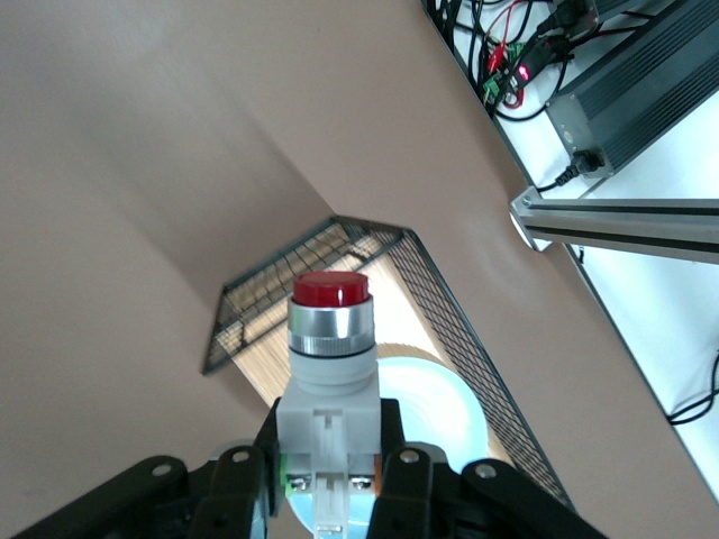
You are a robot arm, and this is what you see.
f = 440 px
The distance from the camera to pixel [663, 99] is 540 mm.
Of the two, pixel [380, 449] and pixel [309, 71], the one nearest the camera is pixel [380, 449].
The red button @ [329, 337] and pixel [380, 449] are 37 mm apart.
